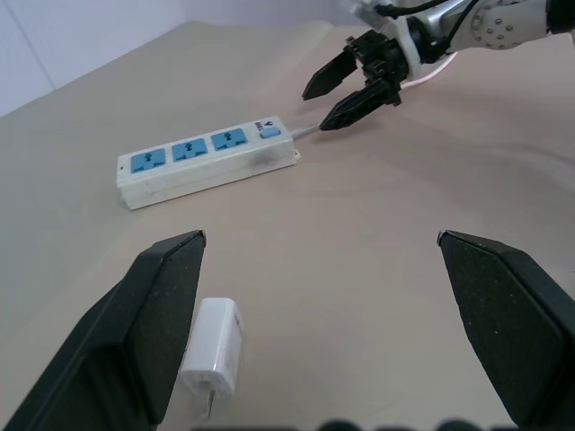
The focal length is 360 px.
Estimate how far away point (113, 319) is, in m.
0.061
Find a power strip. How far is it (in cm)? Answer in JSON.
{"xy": [174, 170], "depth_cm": 32.0}
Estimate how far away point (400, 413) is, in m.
0.183
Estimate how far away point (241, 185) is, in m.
0.341
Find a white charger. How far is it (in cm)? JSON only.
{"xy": [210, 364], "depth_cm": 18.4}
